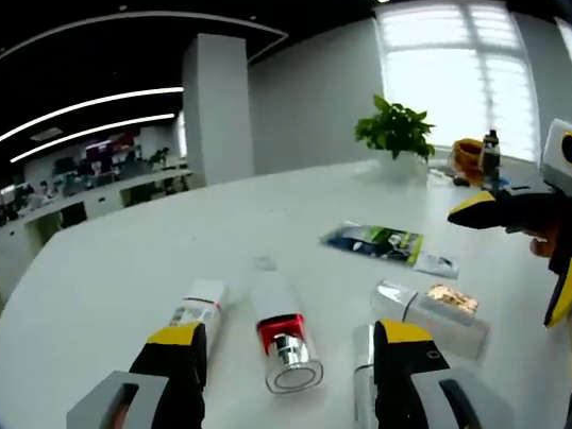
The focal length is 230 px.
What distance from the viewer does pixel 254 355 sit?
161mm

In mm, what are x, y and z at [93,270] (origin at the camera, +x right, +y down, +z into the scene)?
(-354, 99, 290)

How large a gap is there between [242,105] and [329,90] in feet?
3.726

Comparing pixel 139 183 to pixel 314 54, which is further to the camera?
pixel 314 54

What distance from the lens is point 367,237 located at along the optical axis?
14.17 inches

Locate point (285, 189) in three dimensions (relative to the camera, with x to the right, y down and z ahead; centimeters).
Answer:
(-0.2, -8.7, 78.7)

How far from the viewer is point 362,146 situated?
2.430 m

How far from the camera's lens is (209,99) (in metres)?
2.409

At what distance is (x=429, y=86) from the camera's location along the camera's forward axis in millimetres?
1667

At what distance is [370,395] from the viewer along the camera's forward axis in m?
0.091

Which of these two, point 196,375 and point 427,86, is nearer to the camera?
point 196,375

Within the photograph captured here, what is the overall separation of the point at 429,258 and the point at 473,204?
16.6 cm

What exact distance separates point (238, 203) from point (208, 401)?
56.7 centimetres

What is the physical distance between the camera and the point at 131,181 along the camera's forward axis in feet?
6.851

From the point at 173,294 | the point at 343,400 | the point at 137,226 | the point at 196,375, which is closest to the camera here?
the point at 196,375

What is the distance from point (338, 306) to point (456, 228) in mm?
340

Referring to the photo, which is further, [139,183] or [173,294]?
[139,183]

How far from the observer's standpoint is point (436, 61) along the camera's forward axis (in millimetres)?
1486

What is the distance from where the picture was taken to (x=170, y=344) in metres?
0.076

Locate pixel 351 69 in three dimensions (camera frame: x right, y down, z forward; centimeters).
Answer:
(77.6, -173.1, 219.7)

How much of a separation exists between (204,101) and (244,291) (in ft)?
9.025

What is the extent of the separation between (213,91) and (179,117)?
2.685 m

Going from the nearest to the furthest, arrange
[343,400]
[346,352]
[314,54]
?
[343,400], [346,352], [314,54]
